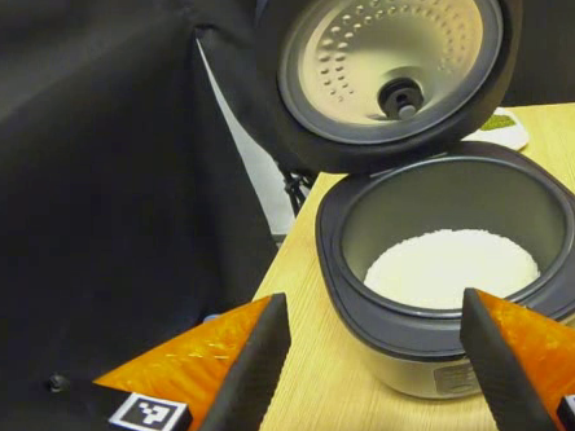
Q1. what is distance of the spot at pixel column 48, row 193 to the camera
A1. roughly 63.3 centimetres

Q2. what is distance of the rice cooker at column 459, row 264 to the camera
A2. roughly 38.9 centimetres

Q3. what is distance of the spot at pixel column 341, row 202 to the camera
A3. roughly 37.9 centimetres

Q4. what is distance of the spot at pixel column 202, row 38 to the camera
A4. roughly 94.2 centimetres

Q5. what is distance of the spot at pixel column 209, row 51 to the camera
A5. roughly 96.3 centimetres

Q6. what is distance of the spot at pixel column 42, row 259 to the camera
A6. roughly 63.0 centimetres

